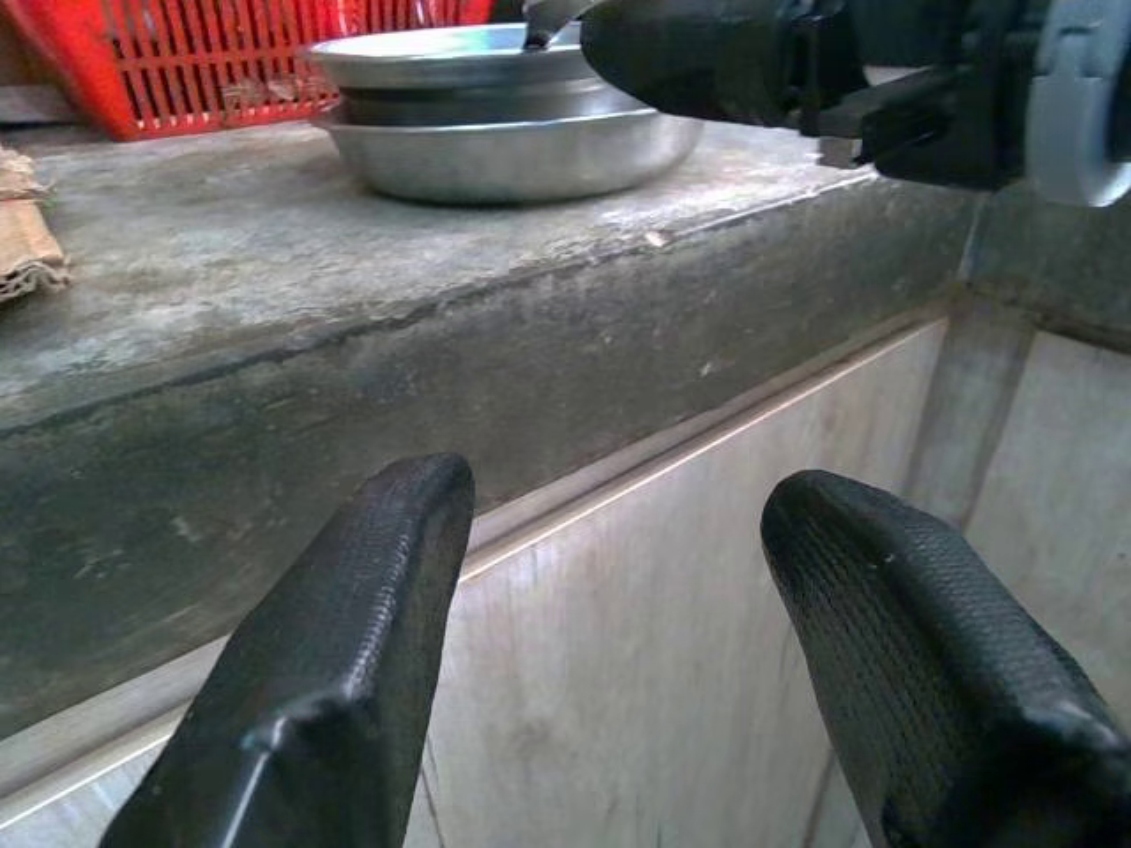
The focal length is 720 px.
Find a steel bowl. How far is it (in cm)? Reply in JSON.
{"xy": [584, 154], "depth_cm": 23.9}
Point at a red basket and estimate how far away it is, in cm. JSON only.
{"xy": [154, 69], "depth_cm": 40.3}
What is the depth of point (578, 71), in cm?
24.1
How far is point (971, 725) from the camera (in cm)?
5.8
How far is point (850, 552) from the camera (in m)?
0.079
